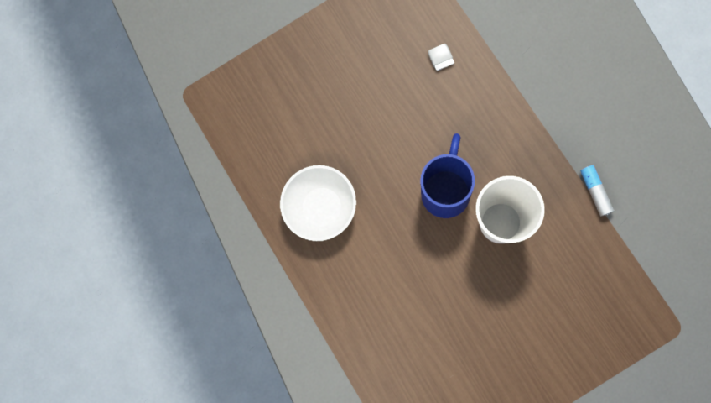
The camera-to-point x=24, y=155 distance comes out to one hundred ninety-eight centimetres.
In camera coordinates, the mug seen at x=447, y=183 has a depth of one hundred one centimetres.
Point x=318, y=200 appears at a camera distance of one hundred three centimetres.
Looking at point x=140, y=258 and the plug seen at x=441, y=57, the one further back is point x=140, y=258.
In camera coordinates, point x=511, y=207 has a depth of one hundred centimetres.
